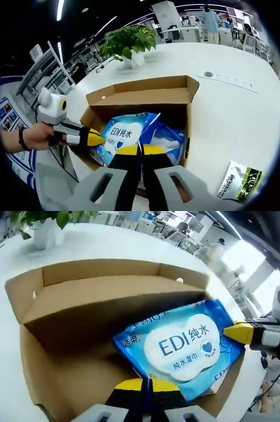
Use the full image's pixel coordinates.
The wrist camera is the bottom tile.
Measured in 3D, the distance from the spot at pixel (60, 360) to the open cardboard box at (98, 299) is 10.5cm.
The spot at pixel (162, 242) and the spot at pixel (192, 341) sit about 85.3cm from each other.
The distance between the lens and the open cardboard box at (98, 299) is 10.3cm.
